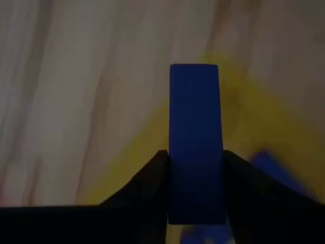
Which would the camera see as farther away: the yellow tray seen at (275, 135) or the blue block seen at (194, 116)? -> the yellow tray
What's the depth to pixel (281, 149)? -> approximately 22.2 cm
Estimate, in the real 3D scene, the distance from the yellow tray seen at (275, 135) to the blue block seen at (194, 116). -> approximately 16.3 cm
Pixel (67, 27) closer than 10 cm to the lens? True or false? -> false
